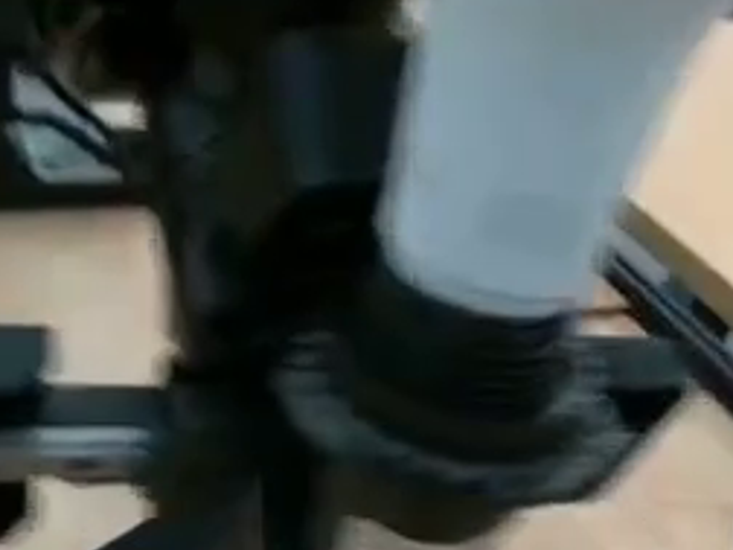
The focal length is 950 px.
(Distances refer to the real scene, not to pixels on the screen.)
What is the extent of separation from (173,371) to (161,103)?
0.08 metres

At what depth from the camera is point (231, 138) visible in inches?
7.84

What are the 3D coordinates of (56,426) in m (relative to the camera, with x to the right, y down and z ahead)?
(-0.065, 0.032, 0.201)

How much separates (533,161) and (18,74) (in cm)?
51.4

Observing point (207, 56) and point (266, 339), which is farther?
point (207, 56)

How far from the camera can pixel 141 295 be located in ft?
1.67

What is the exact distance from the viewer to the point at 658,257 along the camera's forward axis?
668 millimetres

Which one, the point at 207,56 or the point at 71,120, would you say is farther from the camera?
the point at 71,120

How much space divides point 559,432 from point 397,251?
1.54 inches

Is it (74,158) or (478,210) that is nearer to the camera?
(478,210)

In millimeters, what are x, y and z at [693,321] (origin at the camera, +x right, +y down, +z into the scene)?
(203, 29, 567)

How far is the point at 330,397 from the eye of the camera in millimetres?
157

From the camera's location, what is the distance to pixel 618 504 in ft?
1.43

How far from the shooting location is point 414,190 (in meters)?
0.14

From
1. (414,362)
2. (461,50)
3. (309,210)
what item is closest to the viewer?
(461,50)

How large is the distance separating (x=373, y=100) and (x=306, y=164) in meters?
0.02

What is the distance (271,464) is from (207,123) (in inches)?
3.32

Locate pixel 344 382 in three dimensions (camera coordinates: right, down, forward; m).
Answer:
(-0.003, 0.018, 0.155)

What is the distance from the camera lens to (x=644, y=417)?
22.4 cm

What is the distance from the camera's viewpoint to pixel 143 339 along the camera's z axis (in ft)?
1.57

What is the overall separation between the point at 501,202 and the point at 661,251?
0.57 metres

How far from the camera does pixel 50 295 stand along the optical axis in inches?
19.48

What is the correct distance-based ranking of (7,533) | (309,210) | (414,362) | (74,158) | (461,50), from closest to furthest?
(461,50) < (414,362) < (309,210) < (7,533) < (74,158)
